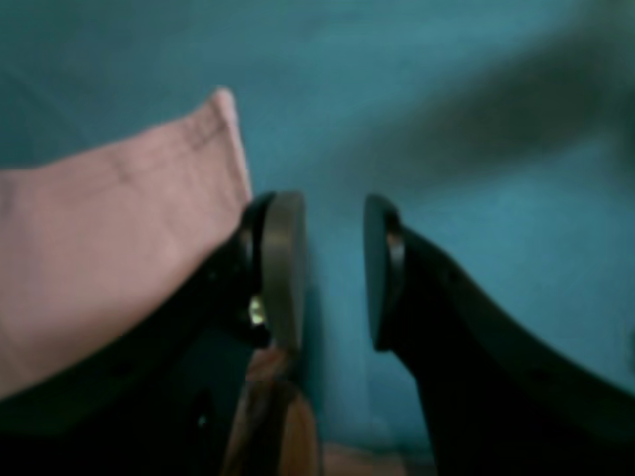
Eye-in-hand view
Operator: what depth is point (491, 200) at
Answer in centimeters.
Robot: 14.1 cm
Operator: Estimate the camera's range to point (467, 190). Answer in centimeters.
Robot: 14.3 cm
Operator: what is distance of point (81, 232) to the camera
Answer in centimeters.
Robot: 18.0 cm
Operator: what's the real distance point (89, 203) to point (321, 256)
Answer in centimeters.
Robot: 11.9 cm
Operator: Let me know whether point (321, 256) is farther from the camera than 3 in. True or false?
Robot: True
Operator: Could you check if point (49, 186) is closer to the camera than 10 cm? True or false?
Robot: False
